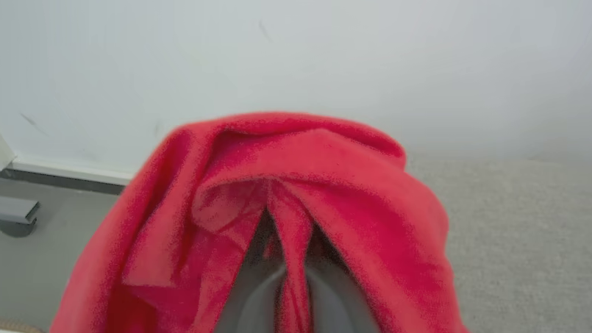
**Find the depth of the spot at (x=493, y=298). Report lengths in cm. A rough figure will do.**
approx. 19 centimeters

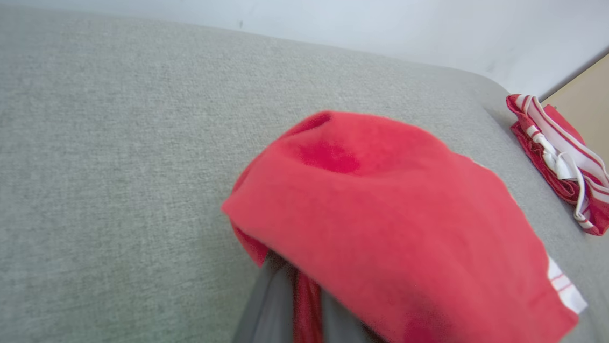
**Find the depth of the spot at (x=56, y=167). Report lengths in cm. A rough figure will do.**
approx. 12 centimeters

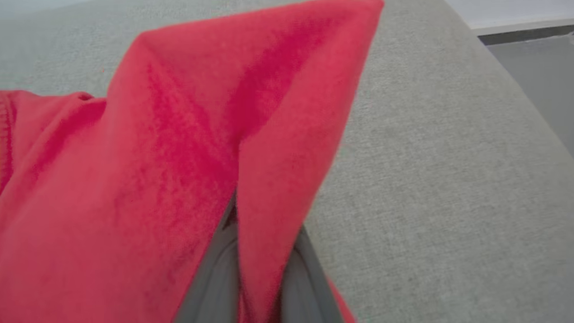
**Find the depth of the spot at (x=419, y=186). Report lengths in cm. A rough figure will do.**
approx. 18 centimeters

